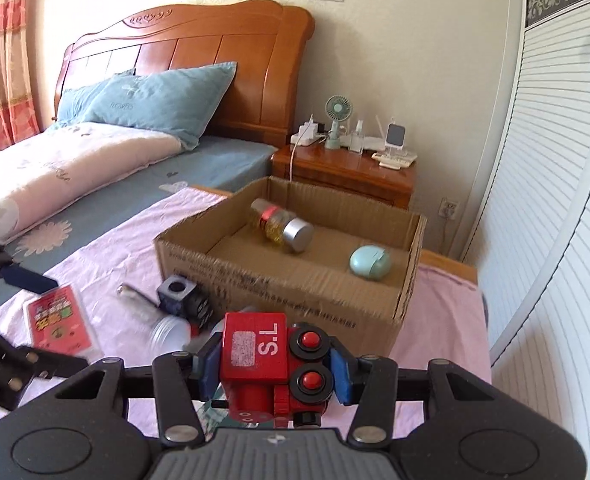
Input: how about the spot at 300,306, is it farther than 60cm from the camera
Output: no
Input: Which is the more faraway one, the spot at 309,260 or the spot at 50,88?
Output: The spot at 50,88 is the more distant one.
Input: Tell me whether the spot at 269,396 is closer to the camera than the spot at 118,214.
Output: yes
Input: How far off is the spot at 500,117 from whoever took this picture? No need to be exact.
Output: Approximately 100cm.
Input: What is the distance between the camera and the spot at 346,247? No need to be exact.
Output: Roughly 45cm from the viewpoint.
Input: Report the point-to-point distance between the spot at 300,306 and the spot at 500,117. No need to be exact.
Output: The distance is about 123cm.
